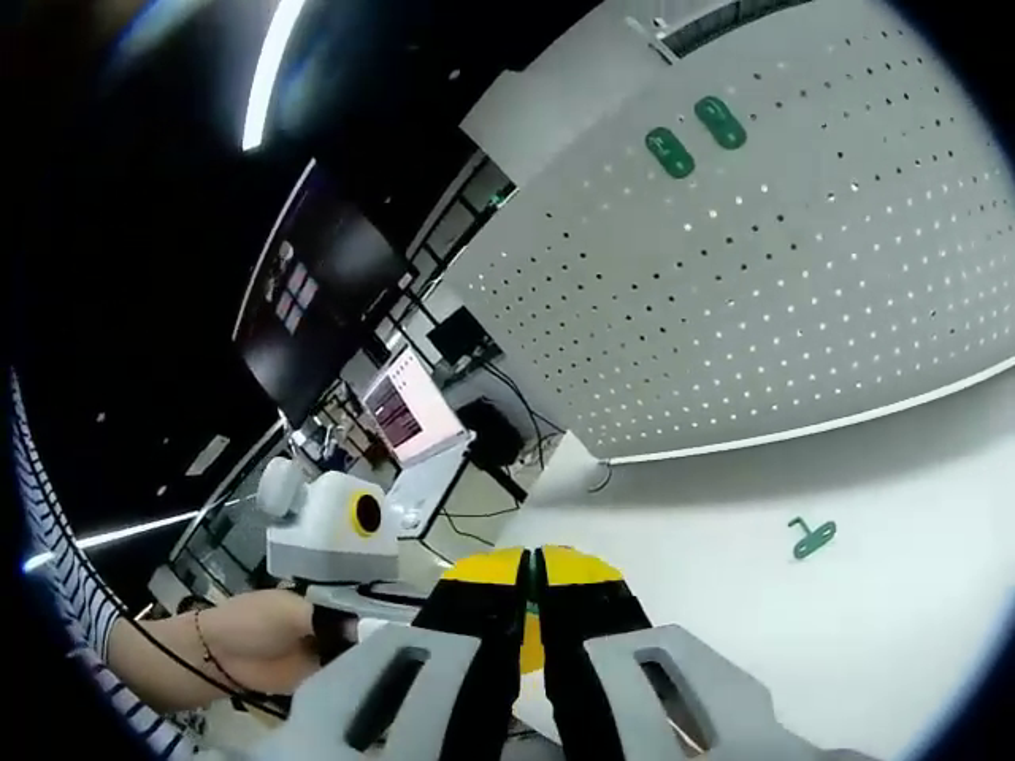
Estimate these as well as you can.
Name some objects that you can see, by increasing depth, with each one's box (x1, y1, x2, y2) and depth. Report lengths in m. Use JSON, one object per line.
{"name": "green hook", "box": [645, 127, 695, 179], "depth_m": 0.192}
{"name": "large black monitor", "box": [233, 162, 412, 426], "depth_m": 0.541}
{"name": "silver laptop", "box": [363, 349, 474, 537], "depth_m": 0.775}

